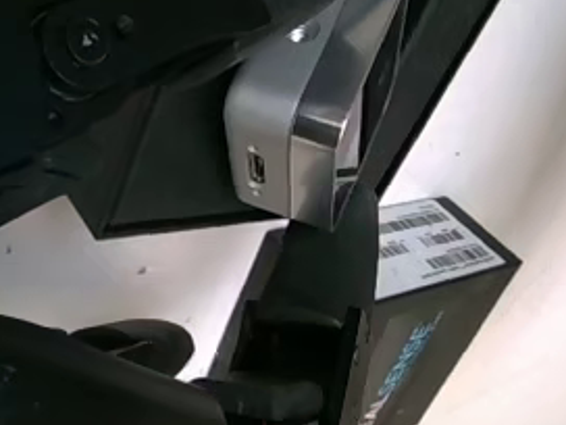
Between the surface at (539, 317) and the surface at (200, 246), how far is it? Don't use digits.
=> Twenty-eight centimetres
please estimate depth for the surface at (504, 403)
Don't use digits.
=> Fifty-four centimetres
Tell me the distance from the camera to the surface at (539, 317). Don't use digits.
=> Forty-eight centimetres
Under 38 centimetres from the camera, the surface at (242, 198)?
=> Yes
the depth at the surface at (544, 363)? Don't use digits.
=> Fifty-four centimetres
